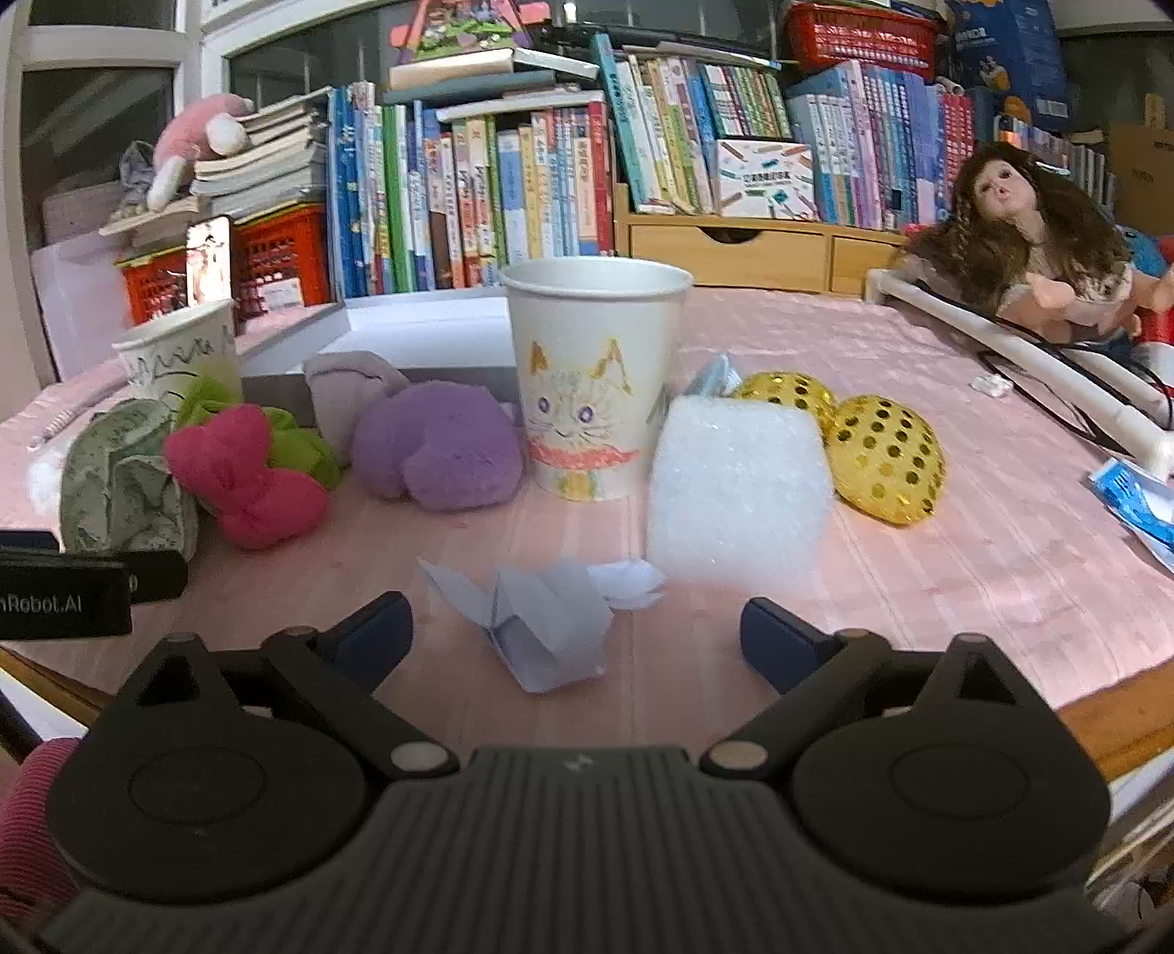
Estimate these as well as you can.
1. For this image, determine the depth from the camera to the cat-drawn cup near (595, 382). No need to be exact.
19cm
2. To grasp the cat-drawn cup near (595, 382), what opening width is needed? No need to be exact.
6cm
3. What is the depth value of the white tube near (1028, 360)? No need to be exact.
29cm
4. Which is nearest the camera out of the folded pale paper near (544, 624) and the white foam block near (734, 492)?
the folded pale paper
